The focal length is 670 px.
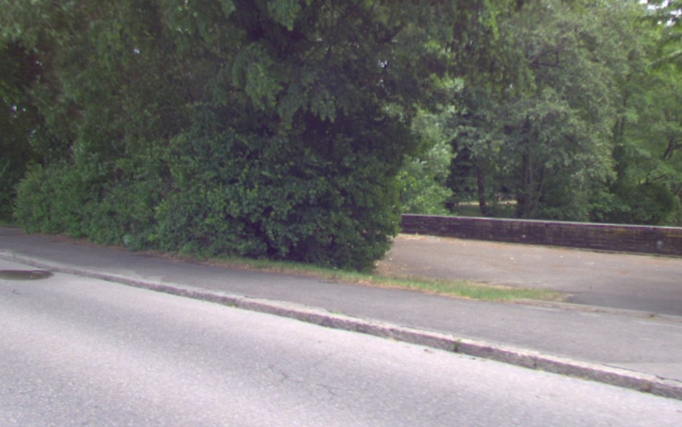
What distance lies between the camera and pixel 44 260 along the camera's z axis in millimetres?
12013

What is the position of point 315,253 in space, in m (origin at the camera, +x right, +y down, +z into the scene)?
(-0.49, 0.74, 13.18)

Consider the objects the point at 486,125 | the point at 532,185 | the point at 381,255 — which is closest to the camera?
the point at 381,255

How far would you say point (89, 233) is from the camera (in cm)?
1523

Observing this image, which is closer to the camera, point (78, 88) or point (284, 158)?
point (284, 158)

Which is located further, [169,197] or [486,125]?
[486,125]

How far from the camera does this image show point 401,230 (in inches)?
542

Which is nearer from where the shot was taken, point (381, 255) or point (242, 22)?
point (242, 22)

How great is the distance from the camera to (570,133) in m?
26.9

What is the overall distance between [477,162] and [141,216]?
22.7m

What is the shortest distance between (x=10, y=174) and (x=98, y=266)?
45.8 ft

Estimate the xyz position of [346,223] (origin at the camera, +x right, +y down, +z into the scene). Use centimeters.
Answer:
(11, 17, 1263)

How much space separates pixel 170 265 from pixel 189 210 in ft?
3.53

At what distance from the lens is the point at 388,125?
13587 mm

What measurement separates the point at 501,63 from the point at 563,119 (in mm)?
17789

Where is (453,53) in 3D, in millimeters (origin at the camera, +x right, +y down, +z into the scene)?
(2091, -2881, 12258)

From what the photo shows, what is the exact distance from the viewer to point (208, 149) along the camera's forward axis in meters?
12.1

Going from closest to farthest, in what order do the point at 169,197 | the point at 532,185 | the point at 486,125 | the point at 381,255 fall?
the point at 169,197 → the point at 381,255 → the point at 486,125 → the point at 532,185

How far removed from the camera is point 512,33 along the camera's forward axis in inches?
424

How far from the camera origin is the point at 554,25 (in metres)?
11.4

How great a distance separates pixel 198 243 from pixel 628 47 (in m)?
27.1

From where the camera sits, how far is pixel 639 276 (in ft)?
44.9

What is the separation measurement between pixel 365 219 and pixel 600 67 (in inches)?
758
